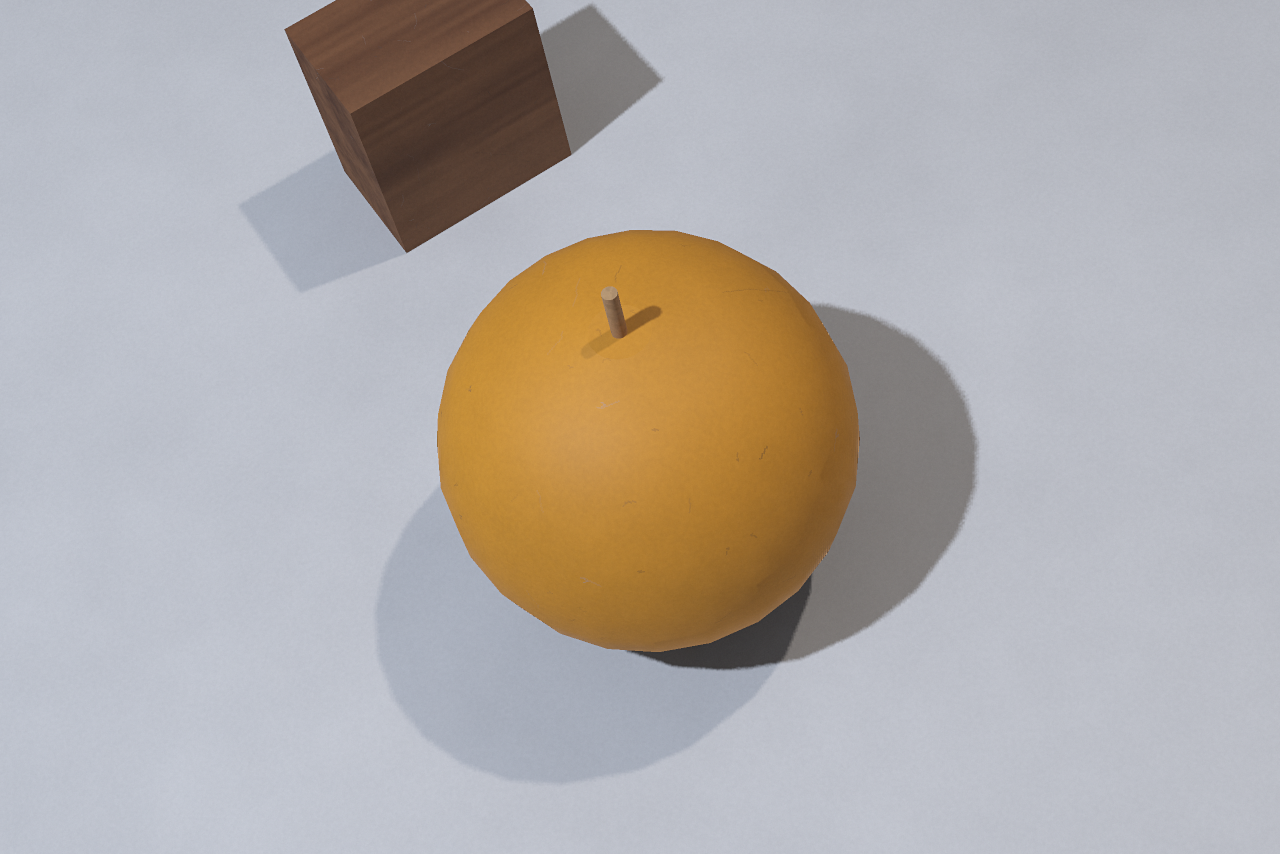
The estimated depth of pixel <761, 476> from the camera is 292 millimeters.
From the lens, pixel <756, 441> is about 292 millimeters away.
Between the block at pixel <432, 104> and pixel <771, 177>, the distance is 70 millimeters.
